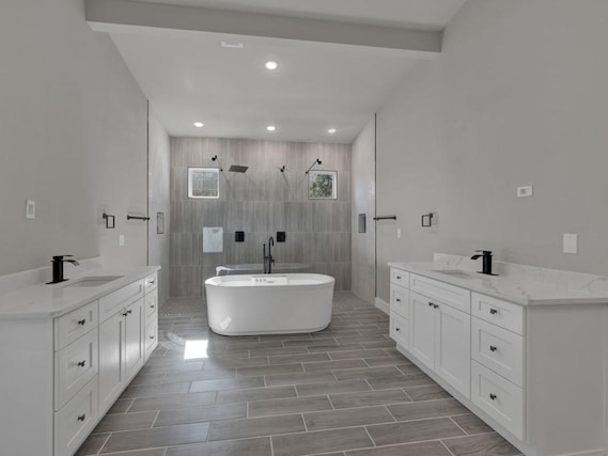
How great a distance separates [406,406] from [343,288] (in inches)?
158

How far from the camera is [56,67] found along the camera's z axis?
220 centimetres

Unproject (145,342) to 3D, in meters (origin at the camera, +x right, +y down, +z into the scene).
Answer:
(-1.40, 1.01, 2.74)

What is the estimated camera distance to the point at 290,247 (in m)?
6.13

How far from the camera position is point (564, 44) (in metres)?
2.00

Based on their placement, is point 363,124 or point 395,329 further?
point 363,124

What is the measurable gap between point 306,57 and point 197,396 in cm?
351

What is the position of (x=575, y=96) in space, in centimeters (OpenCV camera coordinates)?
(165, -80, 192)

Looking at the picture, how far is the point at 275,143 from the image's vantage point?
6159 millimetres

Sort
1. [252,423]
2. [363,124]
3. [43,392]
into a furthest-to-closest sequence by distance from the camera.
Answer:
[363,124], [252,423], [43,392]

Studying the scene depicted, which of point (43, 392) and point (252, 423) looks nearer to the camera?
point (43, 392)

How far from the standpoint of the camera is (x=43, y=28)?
6.74 feet

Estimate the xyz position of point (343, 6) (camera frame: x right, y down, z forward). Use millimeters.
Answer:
(364, -2049, 2885)

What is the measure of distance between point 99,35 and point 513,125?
145 inches

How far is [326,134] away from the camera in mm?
5800

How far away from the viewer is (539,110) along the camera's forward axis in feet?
7.10

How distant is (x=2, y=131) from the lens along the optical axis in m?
1.69

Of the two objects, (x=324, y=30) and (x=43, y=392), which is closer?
(x=43, y=392)

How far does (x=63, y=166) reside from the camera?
90.0 inches

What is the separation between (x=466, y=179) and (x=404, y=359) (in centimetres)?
181

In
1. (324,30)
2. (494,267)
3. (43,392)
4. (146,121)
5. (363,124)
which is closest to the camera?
(43,392)

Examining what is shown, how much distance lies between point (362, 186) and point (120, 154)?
3.81 metres

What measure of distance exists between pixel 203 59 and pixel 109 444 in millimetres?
3567
